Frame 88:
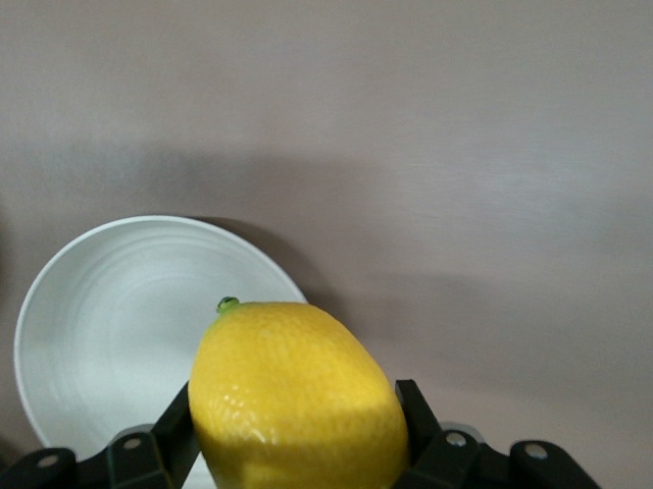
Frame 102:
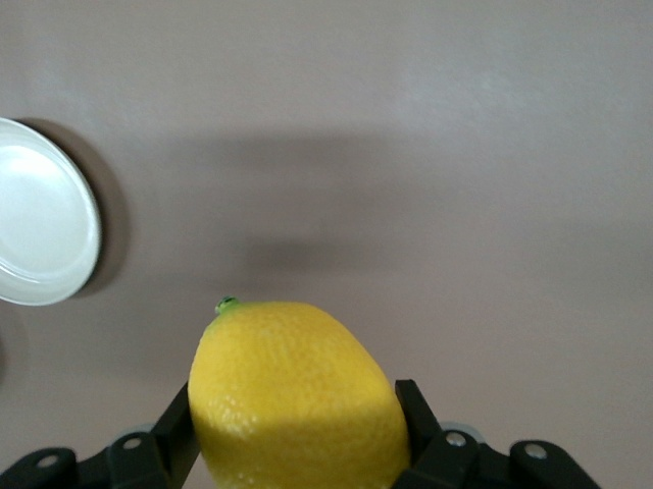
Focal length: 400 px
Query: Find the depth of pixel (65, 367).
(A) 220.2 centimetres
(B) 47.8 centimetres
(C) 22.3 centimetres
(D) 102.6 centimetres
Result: (B)
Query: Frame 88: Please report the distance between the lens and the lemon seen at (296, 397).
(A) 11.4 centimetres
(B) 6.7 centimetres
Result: (A)
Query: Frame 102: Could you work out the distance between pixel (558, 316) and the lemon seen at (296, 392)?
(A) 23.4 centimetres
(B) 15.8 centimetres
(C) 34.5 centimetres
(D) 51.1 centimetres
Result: (C)
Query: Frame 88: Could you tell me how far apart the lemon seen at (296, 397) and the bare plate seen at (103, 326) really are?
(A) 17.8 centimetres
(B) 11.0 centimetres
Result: (A)
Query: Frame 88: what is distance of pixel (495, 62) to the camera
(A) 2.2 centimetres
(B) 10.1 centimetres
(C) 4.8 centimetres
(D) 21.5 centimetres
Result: (D)
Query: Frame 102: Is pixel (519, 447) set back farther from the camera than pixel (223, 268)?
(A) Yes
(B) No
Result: (B)
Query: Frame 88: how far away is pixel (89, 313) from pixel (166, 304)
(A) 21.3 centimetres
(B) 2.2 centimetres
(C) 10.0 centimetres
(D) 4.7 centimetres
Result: (D)
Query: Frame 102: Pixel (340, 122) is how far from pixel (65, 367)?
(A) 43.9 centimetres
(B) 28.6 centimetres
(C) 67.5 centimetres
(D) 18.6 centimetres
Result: (A)
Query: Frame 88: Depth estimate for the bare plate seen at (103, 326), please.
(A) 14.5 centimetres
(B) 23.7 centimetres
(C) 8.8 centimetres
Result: (B)
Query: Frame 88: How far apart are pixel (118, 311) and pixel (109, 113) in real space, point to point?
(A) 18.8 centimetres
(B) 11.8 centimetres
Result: (B)
